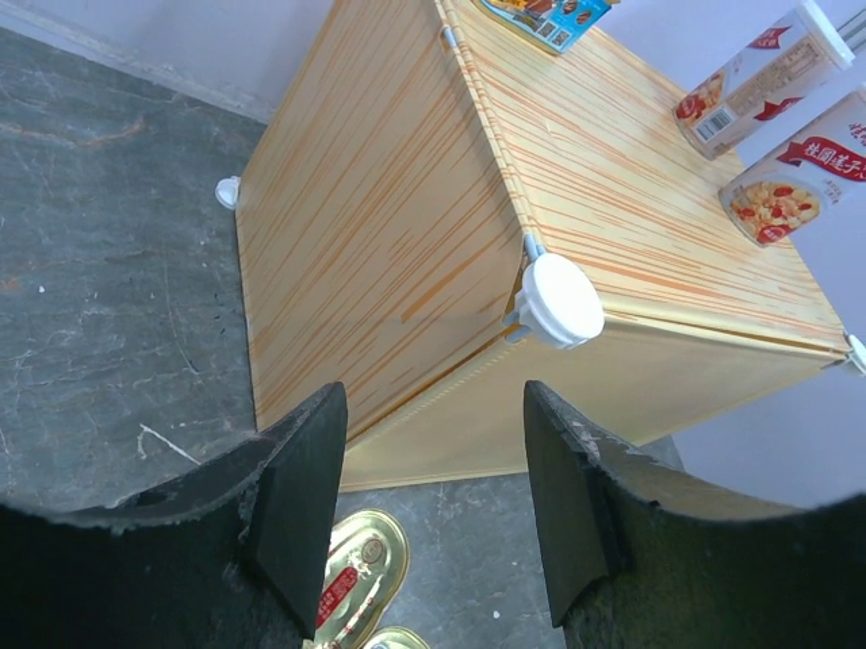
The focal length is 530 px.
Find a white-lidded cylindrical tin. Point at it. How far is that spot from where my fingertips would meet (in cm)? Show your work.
Where the fingertips would meet: pixel (433, 391), depth: about 14.9 cm
White-lidded cylindrical tin: pixel (816, 169), depth: about 39.4 cm
Ahead = object depth - fingertip depth = 39.4 - 14.9 = 24.5 cm
Right of the fingertips: about 28.5 cm
Down from the fingertips: about -13.5 cm
Straight-line distance = sqrt(ahead^2 + right^2 + down^2) = sqrt(24.5^2 + 28.5^2 + (-13.5)^2) = 39.9 cm
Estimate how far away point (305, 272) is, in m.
0.38
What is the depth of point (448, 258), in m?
0.25
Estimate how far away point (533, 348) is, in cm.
22.9
